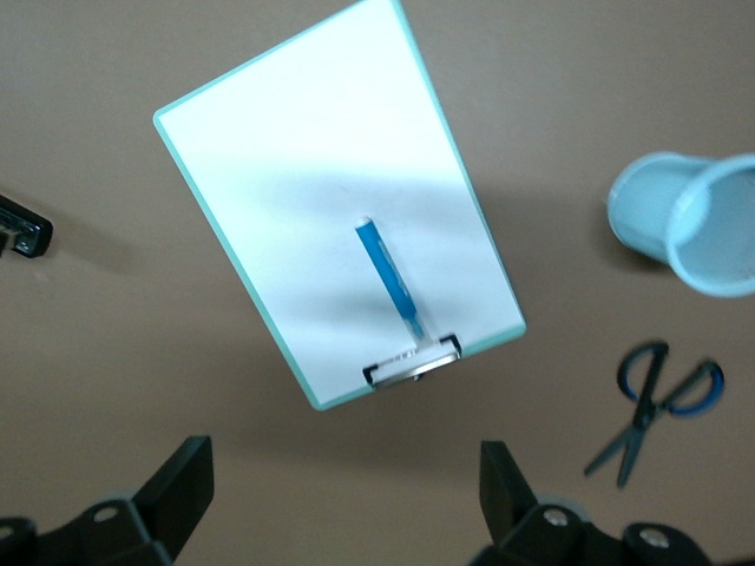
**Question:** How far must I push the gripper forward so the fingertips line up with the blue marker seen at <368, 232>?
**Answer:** about 23.5 centimeters

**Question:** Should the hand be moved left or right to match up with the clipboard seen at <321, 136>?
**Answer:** left

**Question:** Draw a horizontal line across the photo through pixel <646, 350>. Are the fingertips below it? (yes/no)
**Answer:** yes

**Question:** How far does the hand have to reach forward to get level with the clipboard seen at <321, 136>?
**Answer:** about 23.5 centimeters

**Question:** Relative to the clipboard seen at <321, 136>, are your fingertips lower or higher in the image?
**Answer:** lower

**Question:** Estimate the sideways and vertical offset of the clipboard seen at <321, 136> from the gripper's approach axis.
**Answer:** left by 3.6 centimeters and up by 15.7 centimeters

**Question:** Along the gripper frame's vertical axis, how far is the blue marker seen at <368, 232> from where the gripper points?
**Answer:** up by 7.7 centimeters

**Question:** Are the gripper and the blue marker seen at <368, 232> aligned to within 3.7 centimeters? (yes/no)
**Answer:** no

